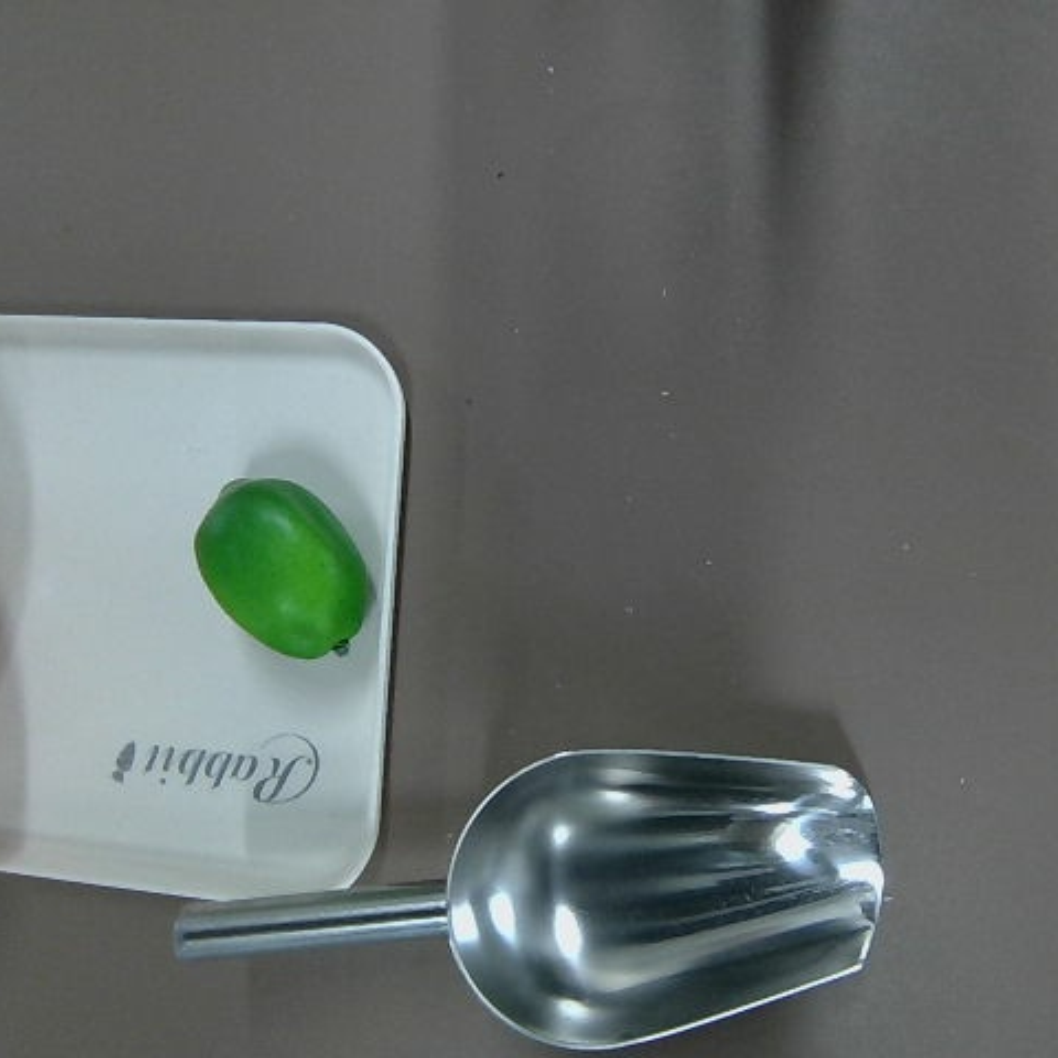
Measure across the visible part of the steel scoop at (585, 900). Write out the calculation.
True span ≈ 21.8 cm
Opposite edges: (245, 900), (880, 900)
Span in pixels = 880 - 245 = 635 px
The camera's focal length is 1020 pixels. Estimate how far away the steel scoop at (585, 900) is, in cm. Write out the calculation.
Depth = focal length · true span / span in pixels = 1020 · 21.8 / 635 = 35.0 cm
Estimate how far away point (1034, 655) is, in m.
0.351
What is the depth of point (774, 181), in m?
0.368
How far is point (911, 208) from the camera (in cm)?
36.0
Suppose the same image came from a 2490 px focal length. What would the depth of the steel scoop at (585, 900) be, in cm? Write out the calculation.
Depth = focal length · true span / span in pixels = 2490 · 21.8 / 635 = 85.5 cm
